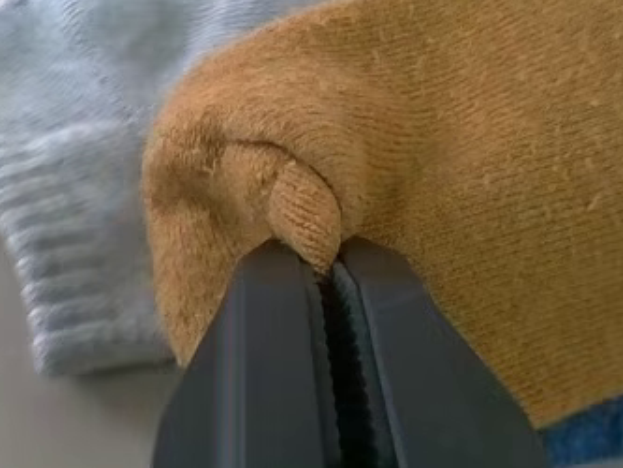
> Estimate the distance from the camera to the mustard sock located at (580, 141). Reply in plain English.
From where the picture was taken, the mustard sock located at (580, 141) is about 0.104 m away.
> Estimate the distance from the camera to the point at (70, 255). Reply in plain English.
From where the picture was taken, the point at (70, 255) is about 0.120 m away.
> Estimate the distance from the camera to the point at (116, 364). Reply in plain English.
From where the picture was taken, the point at (116, 364) is about 0.118 m away.
> Estimate the distance from the camera to the point at (232, 107). Reply in plain English.
From where the picture was taken, the point at (232, 107) is about 0.099 m away.
> Estimate the distance from the camera to the point at (17, 341). Reply in plain English.
From where the picture was taken, the point at (17, 341) is about 0.121 m away.
> Estimate the distance from the camera to the point at (586, 2). Reply in plain English.
From where the picture was taken, the point at (586, 2) is about 0.109 m away.
> i need the depth for the point at (573, 171)
Reply in plain English.
Along the camera's viewing axis, the point at (573, 171) is 0.104 m out.
> How far from the camera would you say the point at (272, 12) is? Reply in plain English.
From where the picture was taken, the point at (272, 12) is about 0.136 m away.
